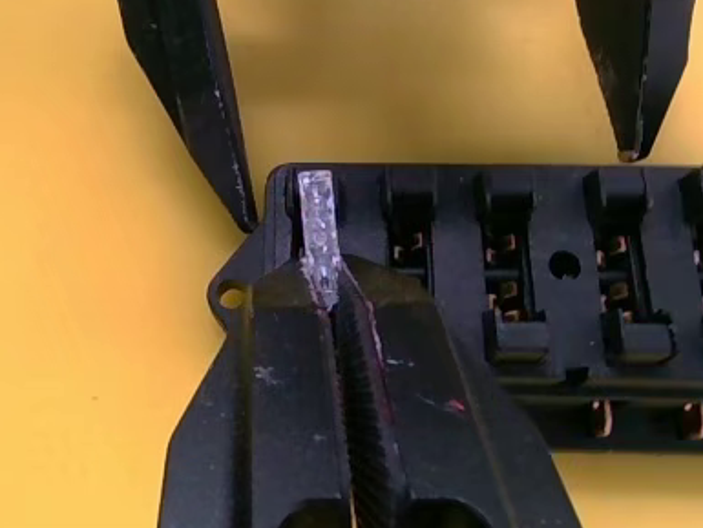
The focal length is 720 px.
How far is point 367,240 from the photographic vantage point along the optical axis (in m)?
0.127

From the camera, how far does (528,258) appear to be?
131 millimetres

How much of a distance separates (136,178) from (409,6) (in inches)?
3.33

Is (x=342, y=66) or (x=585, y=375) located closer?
(x=585, y=375)

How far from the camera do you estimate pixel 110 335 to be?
149 mm

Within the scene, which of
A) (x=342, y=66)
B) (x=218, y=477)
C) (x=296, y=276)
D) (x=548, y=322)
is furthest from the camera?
(x=342, y=66)

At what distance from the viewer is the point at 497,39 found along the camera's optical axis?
0.184 meters

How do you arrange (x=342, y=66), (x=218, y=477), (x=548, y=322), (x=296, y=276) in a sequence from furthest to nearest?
1. (x=342, y=66)
2. (x=548, y=322)
3. (x=296, y=276)
4. (x=218, y=477)

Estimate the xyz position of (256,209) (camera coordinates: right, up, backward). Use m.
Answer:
(-0.021, 0.012, -0.159)

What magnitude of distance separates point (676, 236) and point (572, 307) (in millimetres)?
25

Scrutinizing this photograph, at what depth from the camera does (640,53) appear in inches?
5.32

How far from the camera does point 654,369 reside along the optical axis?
0.128m

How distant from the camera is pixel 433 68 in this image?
180mm

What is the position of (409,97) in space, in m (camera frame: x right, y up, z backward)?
(0.014, 0.040, -0.175)

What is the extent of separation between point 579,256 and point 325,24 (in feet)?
0.297

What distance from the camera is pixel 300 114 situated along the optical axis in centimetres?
17.1

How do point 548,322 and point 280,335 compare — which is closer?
point 280,335

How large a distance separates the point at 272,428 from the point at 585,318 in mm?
81

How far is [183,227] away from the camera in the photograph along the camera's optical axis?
0.514 ft

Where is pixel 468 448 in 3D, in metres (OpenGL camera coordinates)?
(0.010, -0.016, -0.064)

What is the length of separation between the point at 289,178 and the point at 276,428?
0.251 feet
